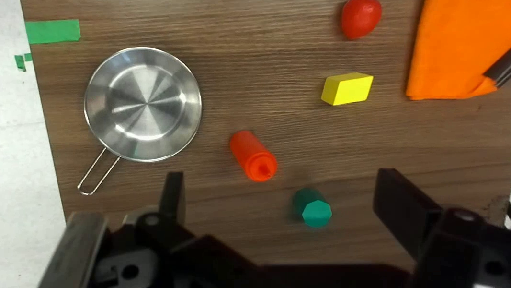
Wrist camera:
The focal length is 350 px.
need distance the silver pan at (142, 96) to the yellow block at (346, 87)
Report lengths in centimeters.
Answer: 24.7 centimeters
I need the width of the orange bottle. Report lengths in centimeters.
Answer: 3.5 centimeters
How far is the silver pan from where the picture was taken (centimeters)?
Answer: 43.3 centimeters
